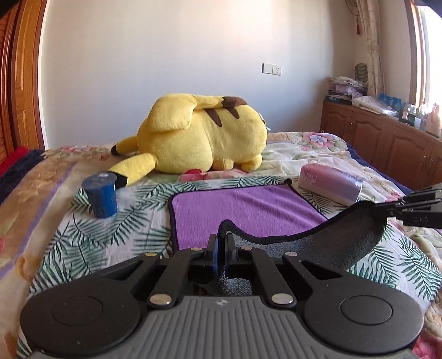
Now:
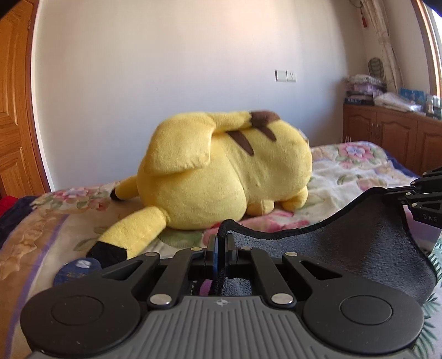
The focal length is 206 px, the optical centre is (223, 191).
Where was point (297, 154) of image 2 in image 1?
[254, 129]
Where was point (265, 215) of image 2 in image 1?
[226, 170]
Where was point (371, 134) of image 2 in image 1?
[345, 130]
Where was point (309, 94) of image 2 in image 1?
[291, 88]
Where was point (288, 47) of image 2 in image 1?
[279, 43]
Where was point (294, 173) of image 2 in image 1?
[250, 143]
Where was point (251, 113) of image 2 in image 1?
[224, 97]
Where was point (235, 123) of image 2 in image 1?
[211, 103]
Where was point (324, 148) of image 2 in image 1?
[290, 133]
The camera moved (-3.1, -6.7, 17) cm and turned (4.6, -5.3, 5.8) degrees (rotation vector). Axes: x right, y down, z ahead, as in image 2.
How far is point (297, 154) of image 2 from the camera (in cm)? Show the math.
Match in image 1: (254, 129)
Lens distortion: too large to triangulate
Estimated depth ≈ 41.2 cm
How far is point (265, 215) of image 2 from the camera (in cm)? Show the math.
Match in image 1: (226, 170)
Lens distortion: small
With the camera's turn undone = (226, 170) rotated by (-4.6, 5.3, -5.8) degrees = (244, 185)
Disparity in y = 185 - 215 = -30 px
Pixels from centre = 185 - 191 = -6 px
Depth = (focal length × move down - pixels from centre × move ahead) / disparity = (206 × (-6.7) - (-6) × 17) / (-30) = (-1380.2 - (-102)) / (-30) = -1278.2 / (-30) = 42.6 cm
